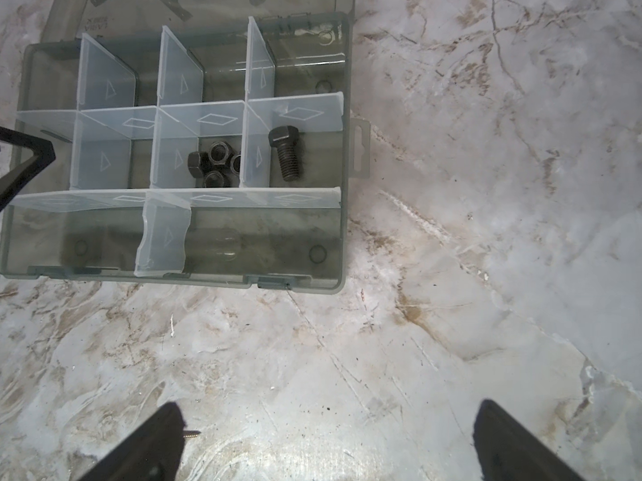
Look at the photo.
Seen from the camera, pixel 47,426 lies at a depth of 29 cm.
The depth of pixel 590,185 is 23 cm.
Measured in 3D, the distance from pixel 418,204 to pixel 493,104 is 10 cm.
